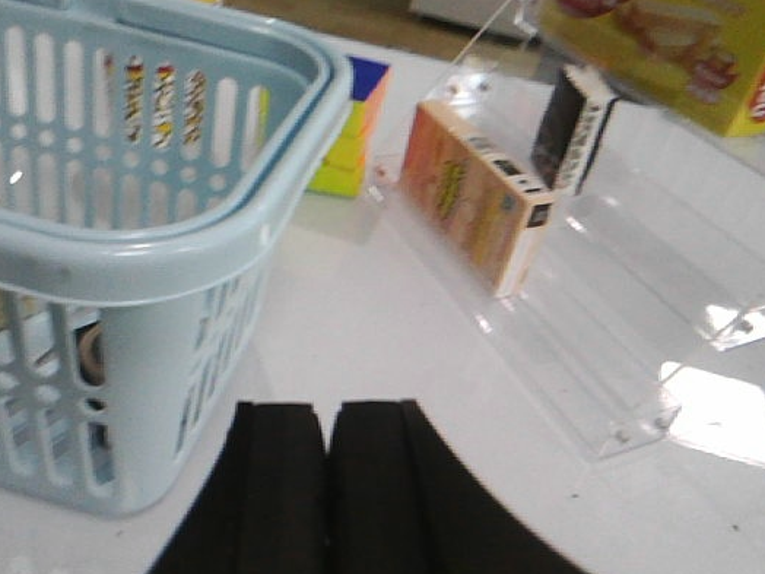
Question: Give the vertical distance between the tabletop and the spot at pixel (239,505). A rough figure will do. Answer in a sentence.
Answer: It's 25 centimeters up.

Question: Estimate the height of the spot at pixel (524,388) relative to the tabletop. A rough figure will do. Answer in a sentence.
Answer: It's 0 centimeters up.

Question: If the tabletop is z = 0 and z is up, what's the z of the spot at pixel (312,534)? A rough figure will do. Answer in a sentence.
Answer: Its height is 25 centimeters.

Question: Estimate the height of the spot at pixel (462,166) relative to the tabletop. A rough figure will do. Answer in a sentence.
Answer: It's 7 centimeters up.

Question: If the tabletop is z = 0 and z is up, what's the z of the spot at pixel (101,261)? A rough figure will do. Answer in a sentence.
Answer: Its height is 18 centimeters.

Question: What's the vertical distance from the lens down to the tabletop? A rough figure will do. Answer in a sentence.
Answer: It's 32 centimeters up.

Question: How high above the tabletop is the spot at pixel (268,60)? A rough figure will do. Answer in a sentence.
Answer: It's 17 centimeters up.

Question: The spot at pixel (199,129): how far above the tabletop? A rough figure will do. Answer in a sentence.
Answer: It's 12 centimeters up.

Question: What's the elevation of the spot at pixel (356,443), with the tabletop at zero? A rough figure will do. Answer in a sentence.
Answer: Its height is 24 centimeters.

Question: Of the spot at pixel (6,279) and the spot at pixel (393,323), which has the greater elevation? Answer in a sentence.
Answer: It's the spot at pixel (6,279).

